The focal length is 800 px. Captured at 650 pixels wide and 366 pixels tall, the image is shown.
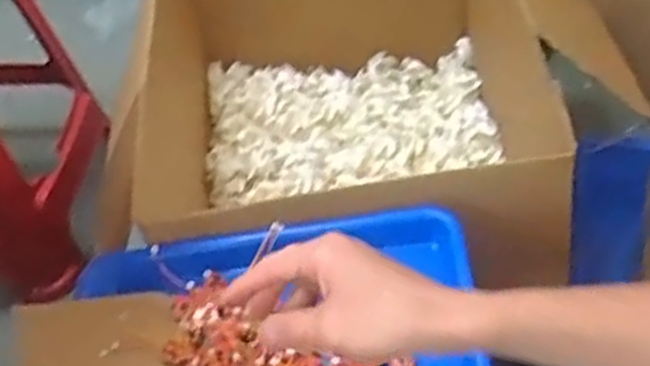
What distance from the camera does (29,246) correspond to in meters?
1.13

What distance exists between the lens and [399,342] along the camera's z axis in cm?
44.4

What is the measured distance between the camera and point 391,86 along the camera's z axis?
1.23 metres

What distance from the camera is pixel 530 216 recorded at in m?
0.73

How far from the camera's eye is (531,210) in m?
0.73

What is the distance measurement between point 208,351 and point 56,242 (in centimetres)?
57.2

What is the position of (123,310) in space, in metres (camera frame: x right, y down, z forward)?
(-0.165, 0.107, 0.679)

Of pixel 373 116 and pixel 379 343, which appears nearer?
pixel 379 343

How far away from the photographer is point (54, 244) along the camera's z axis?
114.6 cm

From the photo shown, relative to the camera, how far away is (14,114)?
5.321ft

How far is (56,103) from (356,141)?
0.74m

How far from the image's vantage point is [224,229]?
28.60 inches

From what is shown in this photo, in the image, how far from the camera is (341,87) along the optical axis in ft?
3.95

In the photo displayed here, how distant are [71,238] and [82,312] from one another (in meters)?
0.51

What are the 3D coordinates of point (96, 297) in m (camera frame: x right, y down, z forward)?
(-0.193, 0.099, 0.705)

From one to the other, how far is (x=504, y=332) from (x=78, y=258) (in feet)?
2.81

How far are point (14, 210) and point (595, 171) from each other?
75.5cm

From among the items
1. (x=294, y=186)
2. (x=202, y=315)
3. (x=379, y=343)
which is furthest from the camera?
(x=294, y=186)

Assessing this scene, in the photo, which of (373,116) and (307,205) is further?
(373,116)

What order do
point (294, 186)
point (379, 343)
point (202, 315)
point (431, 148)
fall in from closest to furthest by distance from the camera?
point (379, 343) → point (202, 315) → point (294, 186) → point (431, 148)

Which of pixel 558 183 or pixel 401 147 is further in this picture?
pixel 401 147

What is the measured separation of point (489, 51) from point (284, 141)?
331 millimetres

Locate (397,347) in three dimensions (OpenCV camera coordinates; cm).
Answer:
(4.1, 9.3, 44.5)
